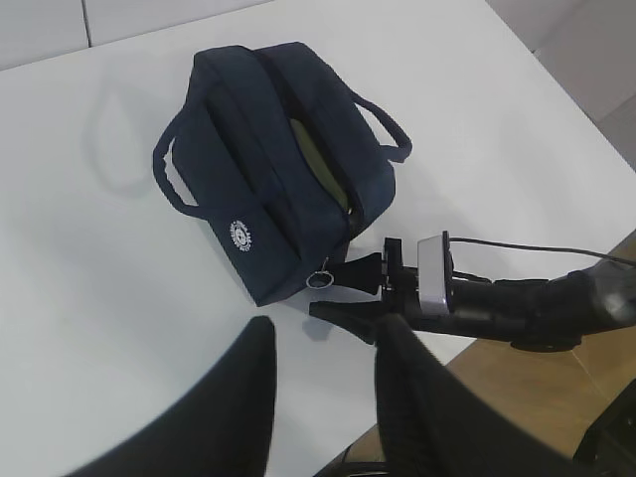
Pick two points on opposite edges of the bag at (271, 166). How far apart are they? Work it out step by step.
Physical size ≈ 21.4 cm
Edges: (187, 95), (354, 236)
Size in the image = √((354 - 187)² + (236 - 95)²) = 219 px
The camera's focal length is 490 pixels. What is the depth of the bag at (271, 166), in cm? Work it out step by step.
Distance from the camera = focal length · physical size / size in the image = 490 · 21.4 / 219 = 47.9 cm
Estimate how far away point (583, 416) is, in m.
1.521
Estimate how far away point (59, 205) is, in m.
0.541
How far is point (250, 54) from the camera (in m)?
0.485
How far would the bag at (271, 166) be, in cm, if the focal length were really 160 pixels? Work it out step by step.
Distance from the camera = focal length · physical size / size in the image = 160 · 21.4 / 219 = 15.6 cm
